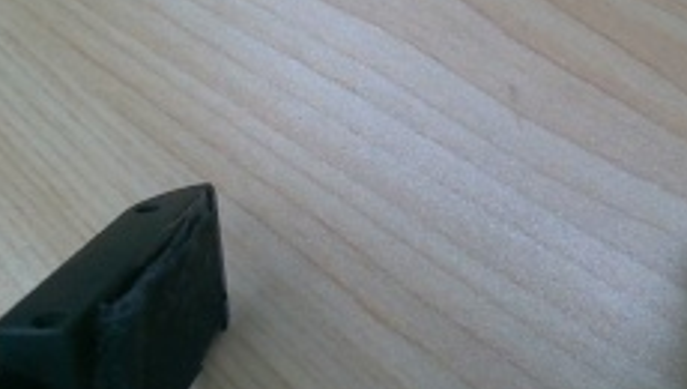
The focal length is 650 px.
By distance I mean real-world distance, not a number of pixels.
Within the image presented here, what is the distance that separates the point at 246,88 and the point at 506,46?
0.165 feet

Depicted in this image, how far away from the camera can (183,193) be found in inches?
3.36

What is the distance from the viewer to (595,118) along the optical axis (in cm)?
11.3

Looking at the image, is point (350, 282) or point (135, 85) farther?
point (135, 85)

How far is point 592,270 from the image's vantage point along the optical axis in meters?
0.101

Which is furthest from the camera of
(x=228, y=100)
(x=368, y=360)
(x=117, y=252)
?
(x=228, y=100)

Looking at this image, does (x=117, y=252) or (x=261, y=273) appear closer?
(x=117, y=252)

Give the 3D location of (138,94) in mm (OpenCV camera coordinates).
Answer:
(-38, -19, 127)

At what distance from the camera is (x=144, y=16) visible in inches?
5.32

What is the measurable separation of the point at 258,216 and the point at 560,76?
6.1 centimetres

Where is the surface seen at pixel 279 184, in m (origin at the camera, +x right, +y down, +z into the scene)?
(-0.011, -0.002, 0.114)

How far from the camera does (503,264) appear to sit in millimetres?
103

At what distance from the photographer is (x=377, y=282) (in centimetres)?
10.4

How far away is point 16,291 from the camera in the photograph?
0.111m

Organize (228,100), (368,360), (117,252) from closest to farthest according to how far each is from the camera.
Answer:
(117,252), (368,360), (228,100)

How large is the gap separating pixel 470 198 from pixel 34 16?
9.5 cm

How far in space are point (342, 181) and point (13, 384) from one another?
63mm

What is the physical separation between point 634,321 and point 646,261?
0.010 metres

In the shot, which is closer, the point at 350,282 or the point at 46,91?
the point at 350,282

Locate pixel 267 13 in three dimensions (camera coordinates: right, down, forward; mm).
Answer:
(-15, -36, 132)

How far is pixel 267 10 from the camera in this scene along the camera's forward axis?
0.436ft

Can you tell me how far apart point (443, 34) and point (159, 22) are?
0.186 ft

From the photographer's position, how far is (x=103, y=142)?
122 mm
